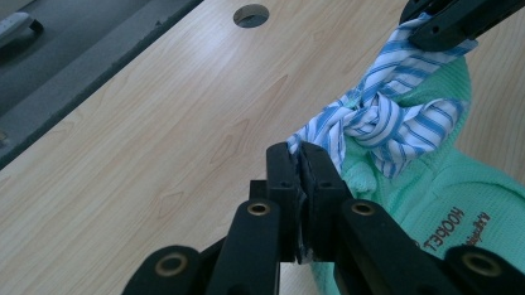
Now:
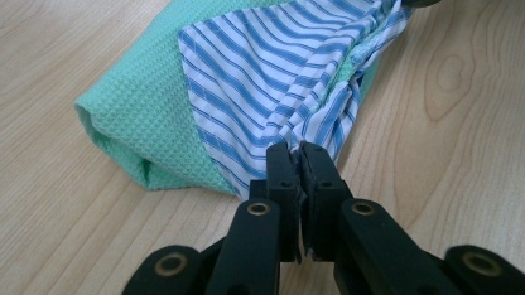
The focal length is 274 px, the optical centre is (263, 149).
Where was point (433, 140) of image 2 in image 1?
out of view
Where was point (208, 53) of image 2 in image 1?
hidden
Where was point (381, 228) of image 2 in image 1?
on the gripper
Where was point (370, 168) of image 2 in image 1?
out of view
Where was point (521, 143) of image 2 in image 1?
out of view
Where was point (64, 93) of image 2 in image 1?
hidden
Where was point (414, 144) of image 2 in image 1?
out of view
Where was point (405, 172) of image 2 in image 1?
out of view
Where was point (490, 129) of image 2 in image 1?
out of view
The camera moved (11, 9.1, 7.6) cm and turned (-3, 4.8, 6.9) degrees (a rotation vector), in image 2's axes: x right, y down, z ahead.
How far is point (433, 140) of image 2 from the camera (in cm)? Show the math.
Match in image 1: out of view, so can't triangulate
Depth by eye ≈ 12.7 cm
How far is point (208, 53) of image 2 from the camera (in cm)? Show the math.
Match in image 1: hidden, so can't triangulate
Depth by eye ≈ 10.7 cm
